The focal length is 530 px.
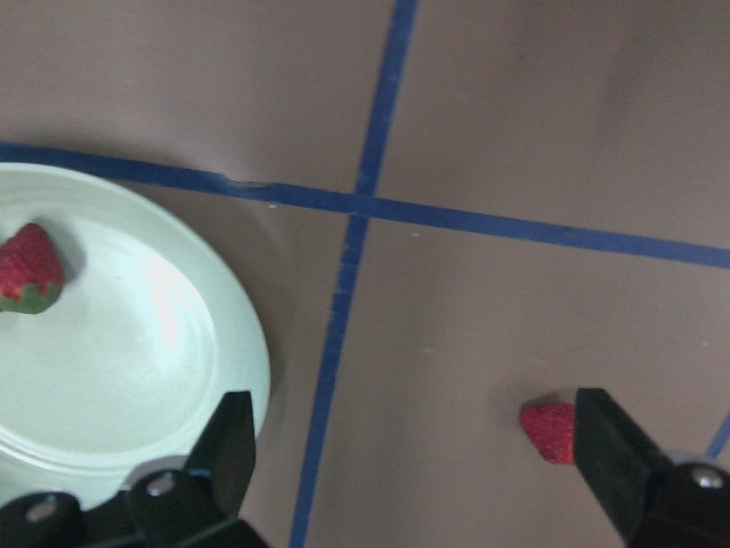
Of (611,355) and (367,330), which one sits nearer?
(367,330)

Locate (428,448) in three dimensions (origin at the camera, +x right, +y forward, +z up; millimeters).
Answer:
(31, 304, -100)

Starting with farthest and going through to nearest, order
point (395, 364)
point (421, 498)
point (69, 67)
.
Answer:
1. point (421, 498)
2. point (395, 364)
3. point (69, 67)

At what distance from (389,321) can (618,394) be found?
143 mm

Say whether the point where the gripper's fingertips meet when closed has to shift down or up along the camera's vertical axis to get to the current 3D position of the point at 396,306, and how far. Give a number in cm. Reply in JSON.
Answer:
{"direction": "up", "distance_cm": 2.2}

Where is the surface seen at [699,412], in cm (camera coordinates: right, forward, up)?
(19.3, 31.6, -8.3)

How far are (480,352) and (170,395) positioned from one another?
15.8 cm

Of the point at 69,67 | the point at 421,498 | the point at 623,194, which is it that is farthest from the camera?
the point at 421,498

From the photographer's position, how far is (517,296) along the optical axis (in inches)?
10.64

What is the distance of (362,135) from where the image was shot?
231 mm

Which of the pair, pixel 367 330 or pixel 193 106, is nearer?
pixel 193 106

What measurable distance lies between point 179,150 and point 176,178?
0.013 meters

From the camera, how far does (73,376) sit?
9.99 inches

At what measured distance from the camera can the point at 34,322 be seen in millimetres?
244

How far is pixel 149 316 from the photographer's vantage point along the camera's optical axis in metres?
0.246

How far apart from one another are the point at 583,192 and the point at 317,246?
127 mm

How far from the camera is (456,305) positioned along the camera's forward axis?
26.9cm

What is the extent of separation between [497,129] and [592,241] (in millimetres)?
76

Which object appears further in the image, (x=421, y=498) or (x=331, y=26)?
(x=421, y=498)

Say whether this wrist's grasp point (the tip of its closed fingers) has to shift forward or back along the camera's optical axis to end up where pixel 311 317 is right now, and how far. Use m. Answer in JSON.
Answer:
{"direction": "forward", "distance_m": 0.105}

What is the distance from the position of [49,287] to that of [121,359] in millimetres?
46

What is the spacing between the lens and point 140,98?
0.216m

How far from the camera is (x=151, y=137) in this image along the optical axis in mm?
223

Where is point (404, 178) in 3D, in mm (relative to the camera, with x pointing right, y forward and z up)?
(14, 240, 42)

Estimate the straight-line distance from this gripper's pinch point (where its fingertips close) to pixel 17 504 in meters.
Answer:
0.099

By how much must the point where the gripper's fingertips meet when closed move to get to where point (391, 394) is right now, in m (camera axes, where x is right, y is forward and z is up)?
(-0.002, 0.128, -0.027)

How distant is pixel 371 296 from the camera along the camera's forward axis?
0.860 ft
